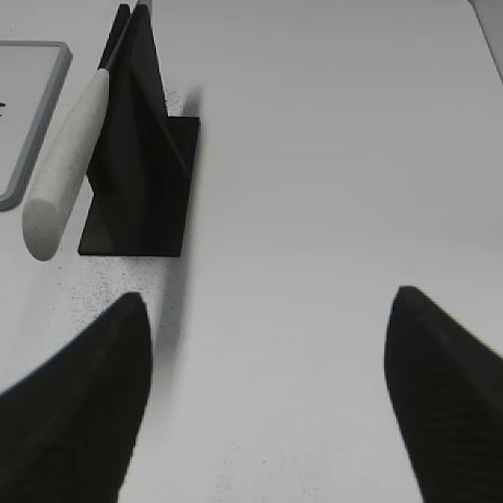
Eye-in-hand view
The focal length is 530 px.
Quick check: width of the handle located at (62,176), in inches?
roughly 0.9 inches

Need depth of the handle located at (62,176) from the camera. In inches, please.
roughly 10.5 inches

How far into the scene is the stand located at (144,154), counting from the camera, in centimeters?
roughly 40.6 centimeters

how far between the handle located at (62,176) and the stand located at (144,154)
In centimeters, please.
roughly 14.1 centimeters

